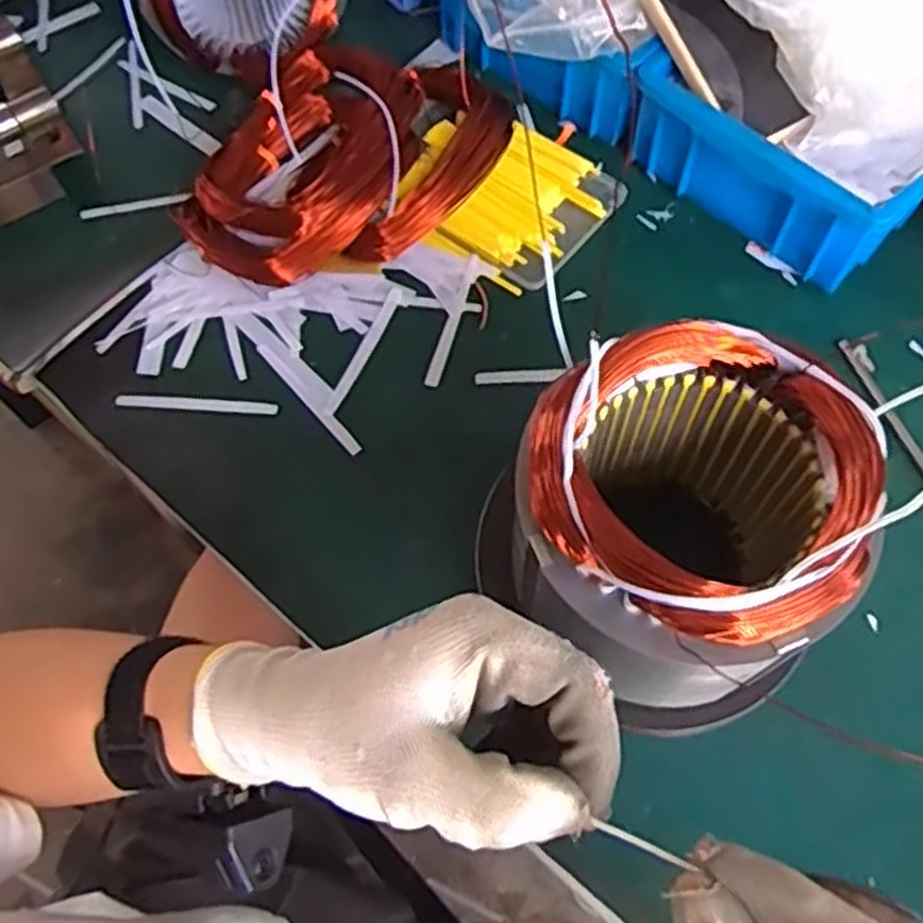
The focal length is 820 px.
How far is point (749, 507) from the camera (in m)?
0.34
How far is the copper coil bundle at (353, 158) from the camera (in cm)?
60.4
